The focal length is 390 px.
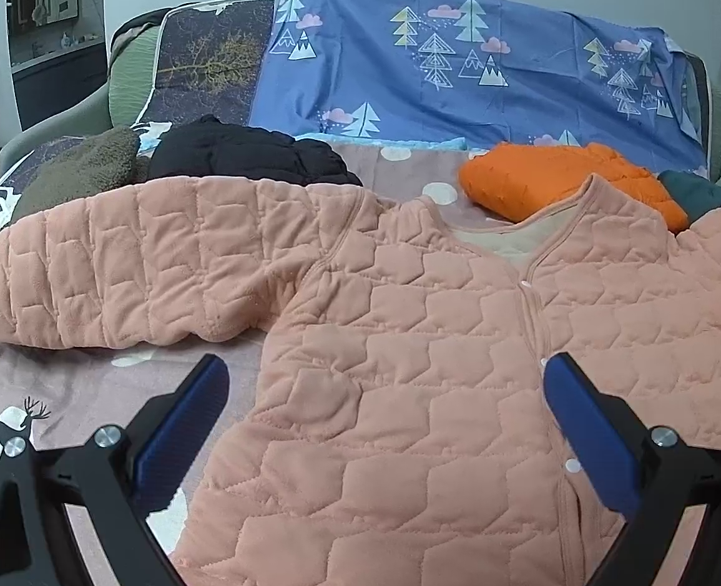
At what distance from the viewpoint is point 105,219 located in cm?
31.3

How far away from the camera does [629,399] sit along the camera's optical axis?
24.3 cm

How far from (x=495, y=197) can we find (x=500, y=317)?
0.263 meters

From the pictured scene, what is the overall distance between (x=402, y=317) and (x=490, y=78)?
912mm

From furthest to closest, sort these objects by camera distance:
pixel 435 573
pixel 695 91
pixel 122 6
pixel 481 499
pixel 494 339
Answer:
pixel 122 6
pixel 695 91
pixel 494 339
pixel 481 499
pixel 435 573

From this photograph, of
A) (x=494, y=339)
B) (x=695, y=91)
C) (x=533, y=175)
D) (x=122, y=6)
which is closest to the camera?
(x=494, y=339)

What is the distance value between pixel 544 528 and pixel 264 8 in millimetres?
1374

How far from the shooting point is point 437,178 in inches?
29.04

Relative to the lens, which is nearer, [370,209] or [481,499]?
[481,499]

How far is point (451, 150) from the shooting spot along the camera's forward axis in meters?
0.815

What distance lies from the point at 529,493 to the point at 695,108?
4.435ft

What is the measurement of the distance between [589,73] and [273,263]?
1095mm

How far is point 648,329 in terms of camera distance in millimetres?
290

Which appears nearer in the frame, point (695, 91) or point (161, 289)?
point (161, 289)

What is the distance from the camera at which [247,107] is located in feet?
3.385

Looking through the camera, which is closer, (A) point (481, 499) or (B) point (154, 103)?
(A) point (481, 499)

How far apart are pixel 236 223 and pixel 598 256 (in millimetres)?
380

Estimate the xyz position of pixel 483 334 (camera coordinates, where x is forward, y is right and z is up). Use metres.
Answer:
(0.320, 0.106, -0.037)

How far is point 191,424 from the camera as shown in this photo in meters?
0.092

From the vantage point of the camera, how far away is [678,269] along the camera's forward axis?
0.328 meters

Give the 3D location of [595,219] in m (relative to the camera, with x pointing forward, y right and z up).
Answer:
(0.367, 0.263, 0.077)

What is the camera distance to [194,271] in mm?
325

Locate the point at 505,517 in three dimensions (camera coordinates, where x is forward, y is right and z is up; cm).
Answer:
(19.3, 8.4, -14.0)
